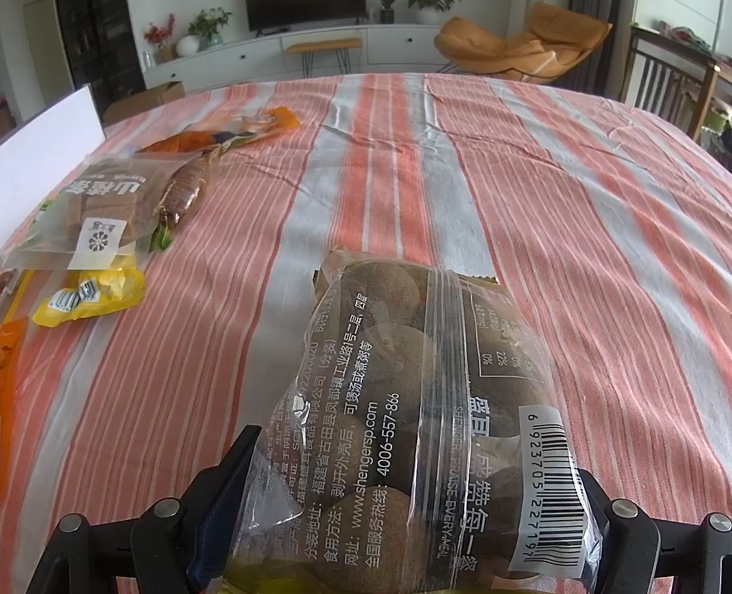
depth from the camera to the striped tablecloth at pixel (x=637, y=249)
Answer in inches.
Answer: About 7.1 inches from the camera.
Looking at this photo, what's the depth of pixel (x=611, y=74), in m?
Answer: It's about 1.656 metres away.
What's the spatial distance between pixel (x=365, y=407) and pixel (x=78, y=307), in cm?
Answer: Around 17.4 centimetres.
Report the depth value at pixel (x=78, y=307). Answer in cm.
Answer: That's 15.4 centimetres.
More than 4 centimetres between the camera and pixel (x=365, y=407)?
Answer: yes
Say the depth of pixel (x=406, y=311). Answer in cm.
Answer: It's about 9.6 centimetres away.
